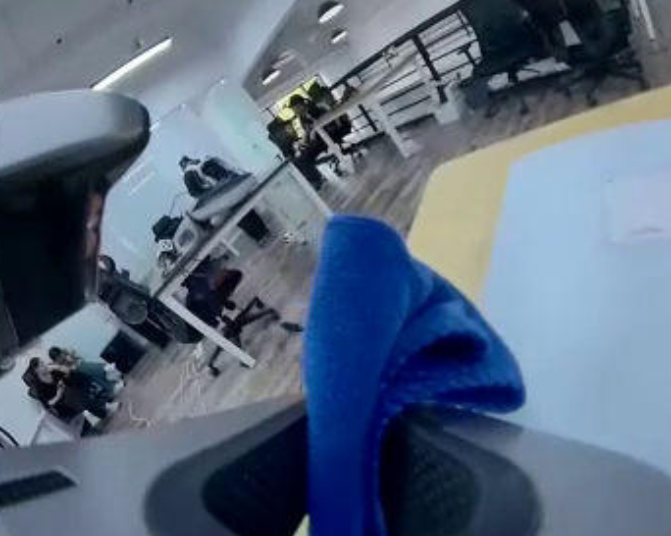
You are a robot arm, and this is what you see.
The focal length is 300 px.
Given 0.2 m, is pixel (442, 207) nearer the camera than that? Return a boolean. false
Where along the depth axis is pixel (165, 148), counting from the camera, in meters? About 4.2 m from the camera.
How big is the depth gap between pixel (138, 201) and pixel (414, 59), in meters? Depth difference is 1.5 m.
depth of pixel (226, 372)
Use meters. Close to 2.0 m.
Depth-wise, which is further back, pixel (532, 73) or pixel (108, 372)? Pixel (108, 372) is the more distant one.
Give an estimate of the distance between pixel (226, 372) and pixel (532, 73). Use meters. Roughly 3.5 m in a straight line.
